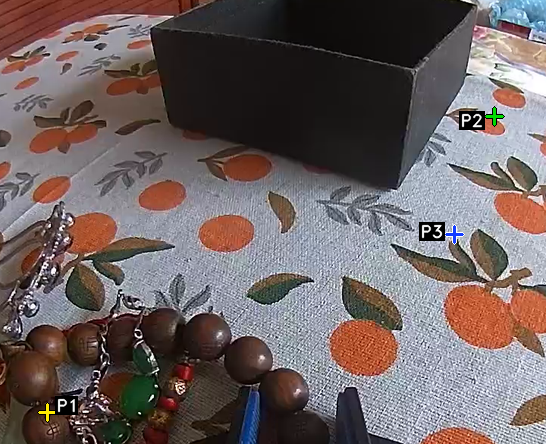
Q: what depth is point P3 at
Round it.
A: 17 centimeters
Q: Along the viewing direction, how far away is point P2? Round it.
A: 24 centimeters
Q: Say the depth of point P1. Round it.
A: 11 centimeters
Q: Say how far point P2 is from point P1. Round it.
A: 26 centimeters
